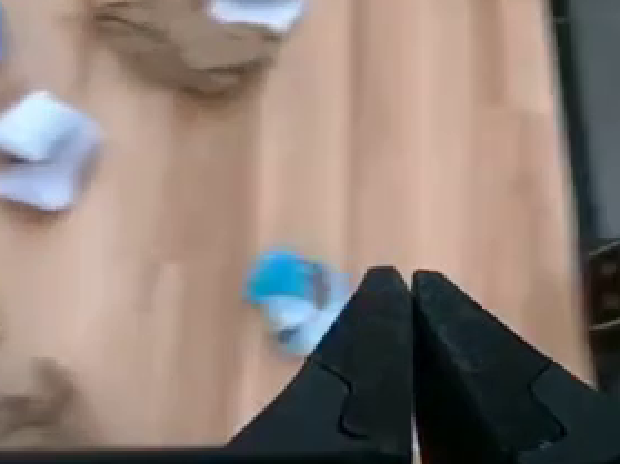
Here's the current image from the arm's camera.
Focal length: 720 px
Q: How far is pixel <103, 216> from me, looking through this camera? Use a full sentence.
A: Pixel <103, 216> sits 0.383 m from the camera.
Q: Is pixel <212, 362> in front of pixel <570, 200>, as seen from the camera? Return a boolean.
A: true
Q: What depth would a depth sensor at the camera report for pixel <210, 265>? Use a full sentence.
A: The depth at pixel <210, 265> is 0.384 m.
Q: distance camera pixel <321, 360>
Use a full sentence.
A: Along the camera's viewing axis, pixel <321, 360> is 0.076 m out.
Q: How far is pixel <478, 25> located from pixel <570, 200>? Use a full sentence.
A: Pixel <570, 200> lies at a distance from pixel <478, 25> of about 0.134 m.
